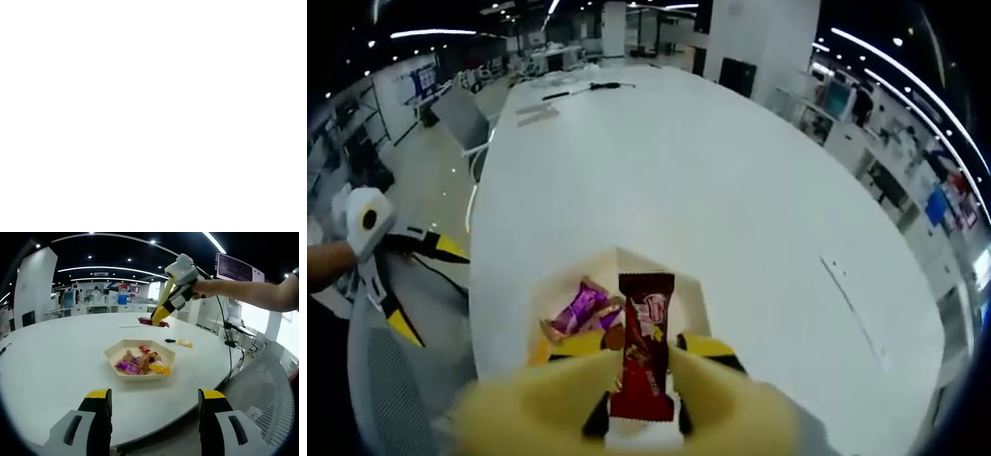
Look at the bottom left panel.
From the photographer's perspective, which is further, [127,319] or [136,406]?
[127,319]

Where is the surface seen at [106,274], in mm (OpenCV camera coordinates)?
(-2624, -4086, 4732)

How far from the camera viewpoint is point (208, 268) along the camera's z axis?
2.766 meters

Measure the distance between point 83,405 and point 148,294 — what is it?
5.937 meters

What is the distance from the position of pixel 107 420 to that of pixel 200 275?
203.11 inches

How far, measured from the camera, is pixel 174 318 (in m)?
1.190

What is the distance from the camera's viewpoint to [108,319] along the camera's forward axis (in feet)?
2.561

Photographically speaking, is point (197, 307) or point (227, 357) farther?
point (197, 307)

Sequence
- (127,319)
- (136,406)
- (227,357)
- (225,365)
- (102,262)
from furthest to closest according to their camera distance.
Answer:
(102,262), (127,319), (227,357), (225,365), (136,406)

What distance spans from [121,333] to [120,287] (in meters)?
5.964

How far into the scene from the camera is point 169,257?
9.280ft

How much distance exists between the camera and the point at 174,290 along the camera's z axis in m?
0.254

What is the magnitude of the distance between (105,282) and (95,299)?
4.361 meters

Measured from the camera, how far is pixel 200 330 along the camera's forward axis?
2.704ft

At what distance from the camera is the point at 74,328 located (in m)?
0.538

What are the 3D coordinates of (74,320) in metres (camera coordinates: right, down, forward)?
(-0.646, -0.201, 0.713)

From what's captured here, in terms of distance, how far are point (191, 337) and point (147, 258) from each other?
4291 mm

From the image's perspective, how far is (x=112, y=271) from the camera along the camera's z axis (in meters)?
4.664

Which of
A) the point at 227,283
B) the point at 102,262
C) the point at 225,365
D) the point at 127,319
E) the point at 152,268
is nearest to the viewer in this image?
the point at 227,283

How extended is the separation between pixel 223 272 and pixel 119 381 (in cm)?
111.0

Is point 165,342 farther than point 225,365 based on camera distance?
Yes

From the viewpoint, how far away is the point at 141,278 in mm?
5177

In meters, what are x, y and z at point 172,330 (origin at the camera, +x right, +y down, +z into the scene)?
(0.157, -0.093, 0.700)
